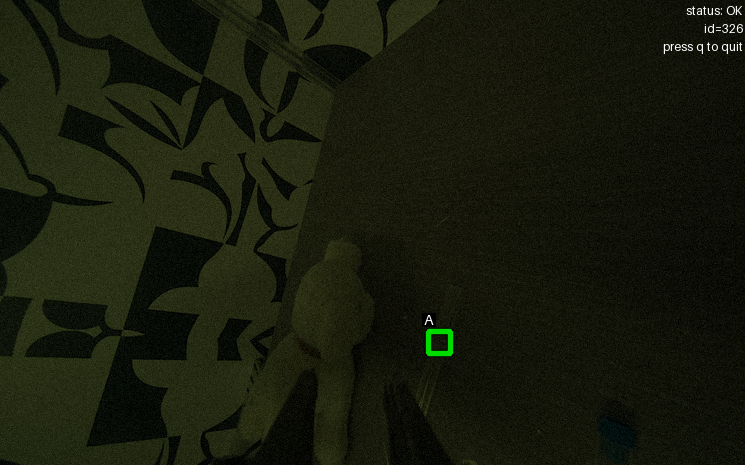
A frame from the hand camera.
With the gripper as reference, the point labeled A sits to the right.
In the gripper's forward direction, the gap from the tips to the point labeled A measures 13.3 cm.
